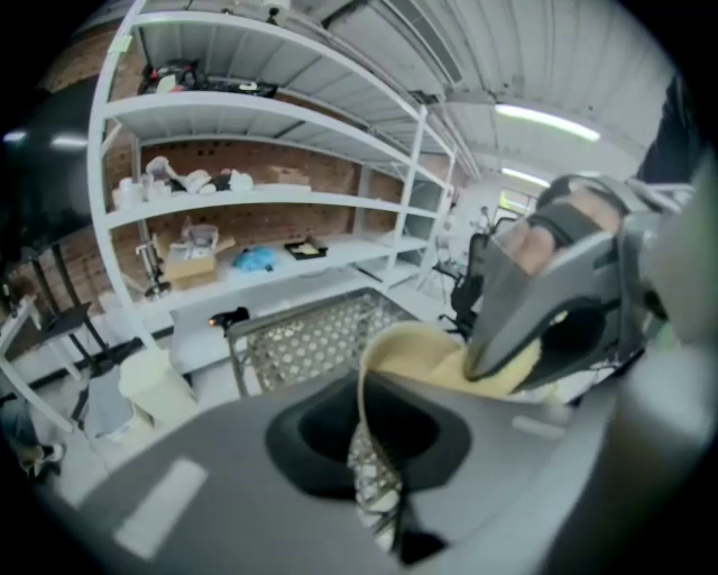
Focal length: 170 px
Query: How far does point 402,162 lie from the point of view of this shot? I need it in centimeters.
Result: Maybe 108.4 centimeters.
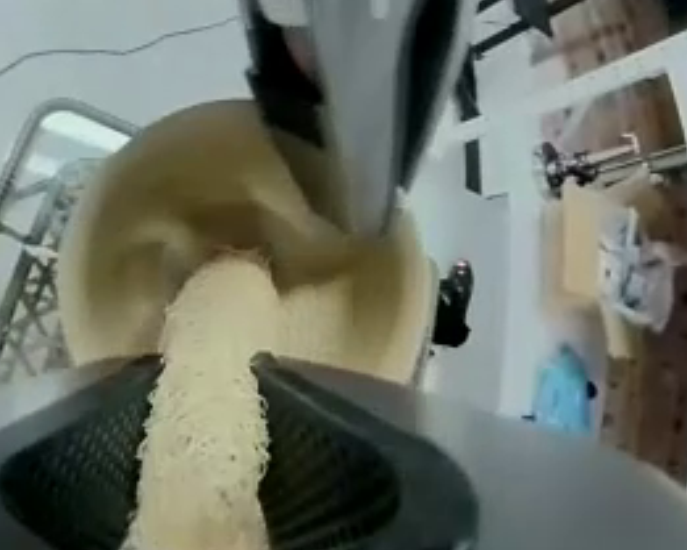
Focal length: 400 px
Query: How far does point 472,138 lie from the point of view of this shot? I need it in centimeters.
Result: Maybe 102.9 centimeters.
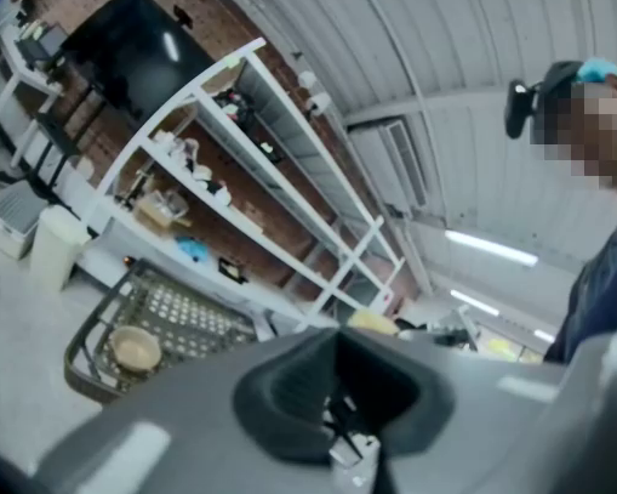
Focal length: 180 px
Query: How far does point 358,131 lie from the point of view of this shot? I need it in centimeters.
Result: Maybe 165.6 centimeters.
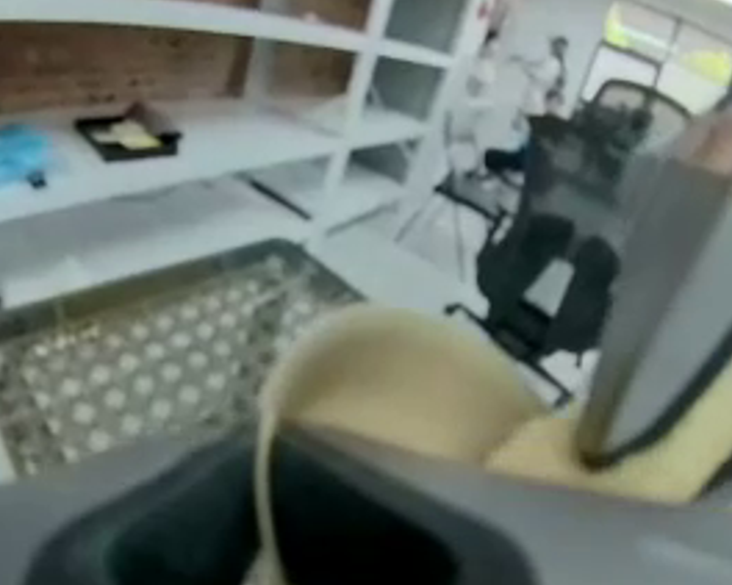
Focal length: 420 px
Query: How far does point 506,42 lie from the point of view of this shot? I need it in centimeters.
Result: Maybe 353.7 centimeters.
